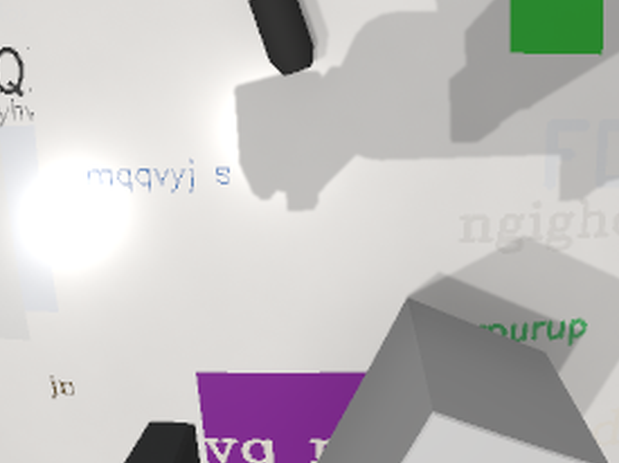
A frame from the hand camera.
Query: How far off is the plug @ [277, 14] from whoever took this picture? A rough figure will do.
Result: Approx. 24 centimetres.
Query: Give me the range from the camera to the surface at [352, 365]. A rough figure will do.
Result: Approx. 30 centimetres.
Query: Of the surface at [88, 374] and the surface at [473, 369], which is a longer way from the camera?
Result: The surface at [88, 374].
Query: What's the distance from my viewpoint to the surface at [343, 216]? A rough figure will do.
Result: Approx. 28 centimetres.
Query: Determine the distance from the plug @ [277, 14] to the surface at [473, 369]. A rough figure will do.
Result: Approx. 15 centimetres.
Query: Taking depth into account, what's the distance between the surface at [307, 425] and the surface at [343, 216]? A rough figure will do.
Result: Approx. 10 centimetres.
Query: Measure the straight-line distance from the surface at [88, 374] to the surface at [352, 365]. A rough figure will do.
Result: Approx. 12 centimetres.
